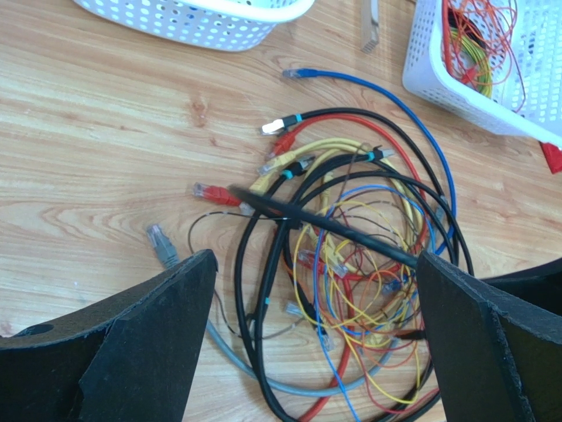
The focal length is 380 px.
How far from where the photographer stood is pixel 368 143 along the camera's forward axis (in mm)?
436

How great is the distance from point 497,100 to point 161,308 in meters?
0.606

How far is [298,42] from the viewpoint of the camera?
17.26 inches

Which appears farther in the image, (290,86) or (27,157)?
(290,86)

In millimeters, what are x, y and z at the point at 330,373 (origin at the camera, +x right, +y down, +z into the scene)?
(46, 149, 344)

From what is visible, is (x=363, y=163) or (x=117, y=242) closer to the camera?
(x=117, y=242)

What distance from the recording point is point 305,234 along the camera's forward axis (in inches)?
14.70

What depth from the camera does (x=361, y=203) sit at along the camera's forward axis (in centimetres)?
41.0

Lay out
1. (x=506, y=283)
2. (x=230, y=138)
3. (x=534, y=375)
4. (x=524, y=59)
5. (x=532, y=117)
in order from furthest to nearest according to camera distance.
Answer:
(x=524, y=59) → (x=532, y=117) → (x=230, y=138) → (x=506, y=283) → (x=534, y=375)

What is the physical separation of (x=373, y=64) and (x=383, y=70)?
0.054 feet

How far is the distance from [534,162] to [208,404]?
0.586m

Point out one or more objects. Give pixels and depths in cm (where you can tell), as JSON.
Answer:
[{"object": "cables", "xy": [351, 264]}, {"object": "bench", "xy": [70, 132], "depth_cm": 31.6}]

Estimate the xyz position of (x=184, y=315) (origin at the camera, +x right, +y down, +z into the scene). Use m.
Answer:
(-0.029, 0.031, 0.116)

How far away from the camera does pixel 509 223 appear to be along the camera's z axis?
0.506 m

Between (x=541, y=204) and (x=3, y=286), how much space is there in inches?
25.81

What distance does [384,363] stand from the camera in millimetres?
363

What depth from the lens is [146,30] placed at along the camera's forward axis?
35.2 centimetres

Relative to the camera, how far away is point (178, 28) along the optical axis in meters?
0.342
